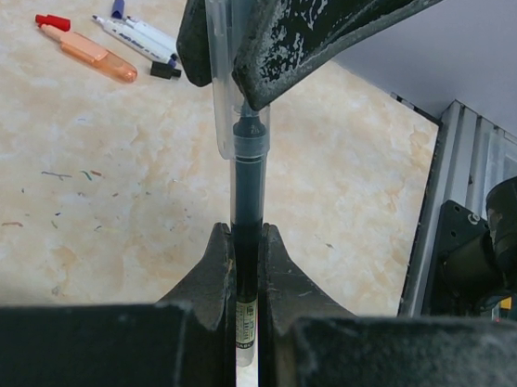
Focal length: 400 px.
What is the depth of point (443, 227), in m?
0.446
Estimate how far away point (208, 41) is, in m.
0.089
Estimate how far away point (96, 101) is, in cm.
40.2
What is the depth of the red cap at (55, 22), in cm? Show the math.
True size ~ 3.8 cm
Edge pixels: (34, 18), (70, 25)
Size in the image = sqrt((70 - 34)**2 + (25 - 18)**2) = 37 px
Distance = focal length * true size / size in the image = 400 * 3.8 / 37 = 41.1 cm
